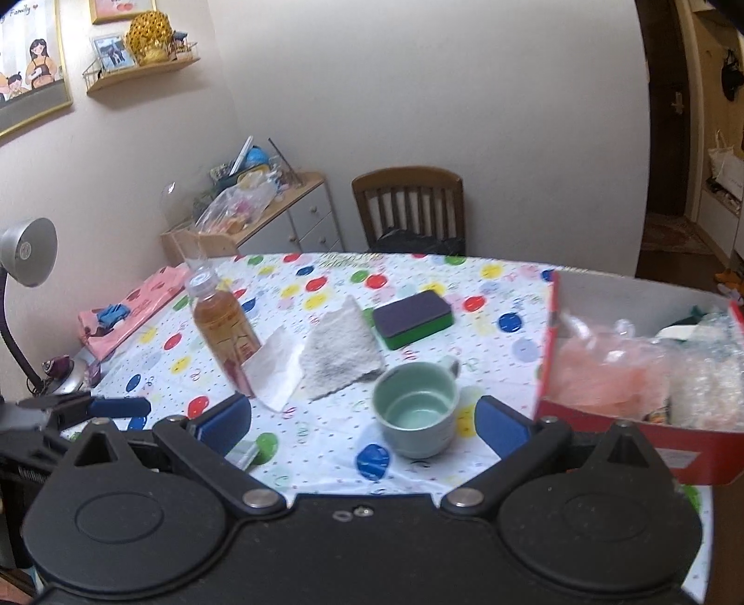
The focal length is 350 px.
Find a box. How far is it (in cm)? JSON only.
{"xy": [654, 303], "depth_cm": 32.2}
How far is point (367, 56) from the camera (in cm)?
96.8
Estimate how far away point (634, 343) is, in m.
0.250
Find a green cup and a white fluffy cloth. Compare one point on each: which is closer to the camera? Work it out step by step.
Green cup: pixel (414, 398), depth ≈ 37.7 cm
White fluffy cloth: pixel (342, 352), depth ≈ 45.8 cm
Comparison: 37.7 < 45.8
Closer: green cup
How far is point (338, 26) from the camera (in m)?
0.913
